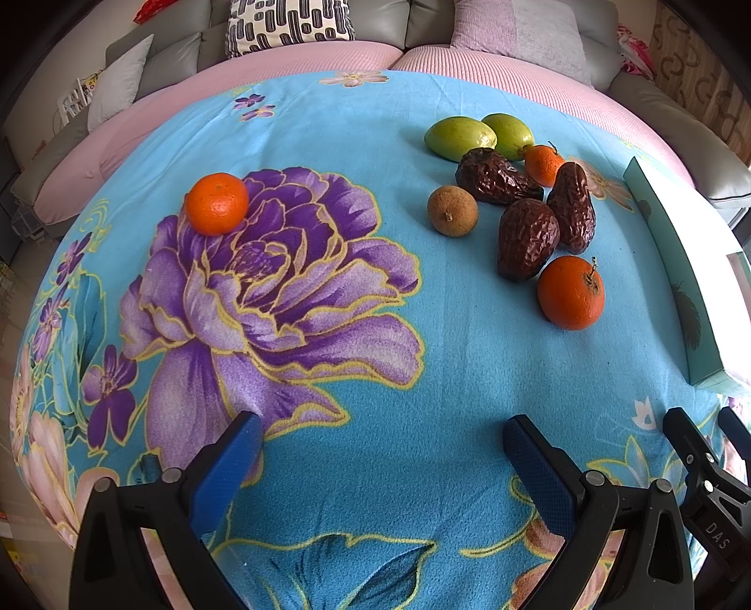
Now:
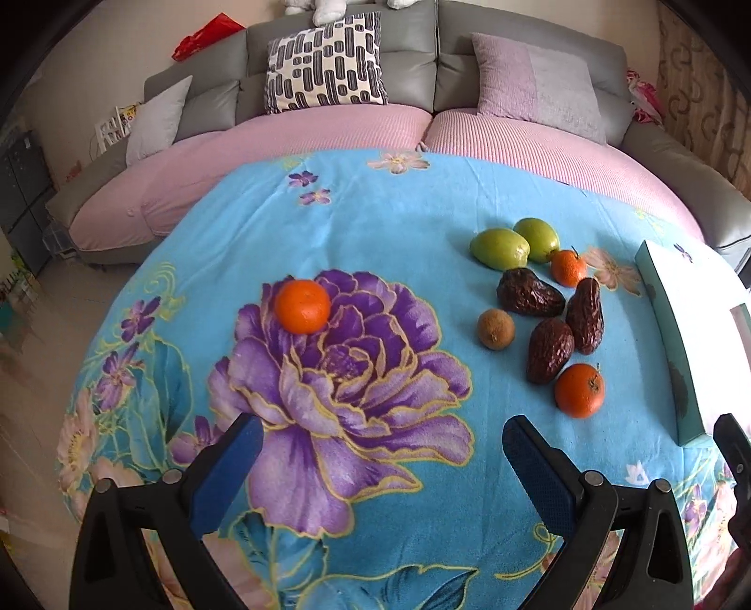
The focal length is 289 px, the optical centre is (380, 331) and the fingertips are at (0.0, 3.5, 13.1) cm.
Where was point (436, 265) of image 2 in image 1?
[383, 157]
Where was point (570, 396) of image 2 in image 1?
[559, 295]
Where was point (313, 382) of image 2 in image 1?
[219, 286]
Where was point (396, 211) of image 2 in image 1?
[343, 114]
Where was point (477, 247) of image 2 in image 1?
[432, 137]
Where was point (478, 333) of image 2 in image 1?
[429, 217]
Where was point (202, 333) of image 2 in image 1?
[121, 256]
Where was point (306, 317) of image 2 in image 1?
[216, 211]
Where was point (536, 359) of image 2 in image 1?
[509, 243]
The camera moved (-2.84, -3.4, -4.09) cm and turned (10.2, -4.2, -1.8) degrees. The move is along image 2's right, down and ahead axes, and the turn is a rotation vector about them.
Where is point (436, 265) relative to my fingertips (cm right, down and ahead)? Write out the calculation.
Same point in image 1: (383, 157)
Lens distortion: too large to triangulate
Depth by eye: about 23.2 cm
Right of the camera: about 4.7 cm
Down from the camera: about -5.4 cm
From the fingertips = (right, down, depth) - fingertips = (4.7, -5.4, 23.2) - (0.0, 3.5, 13.1) = (4.7, -8.9, 10.1) cm
Between the fingers? no
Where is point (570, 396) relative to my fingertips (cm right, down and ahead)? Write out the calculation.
Same point in image 1: (559, 295)
Lens distortion: too large to triangulate
Depth by eye: about 14.5 cm
Right of the camera: about 11.5 cm
Down from the camera: about 4.0 cm
From the fingertips = (right, down, depth) - fingertips = (11.5, 4.0, 14.5) - (0.0, 3.5, 13.1) = (11.5, 0.5, 1.4) cm
Between the fingers? no
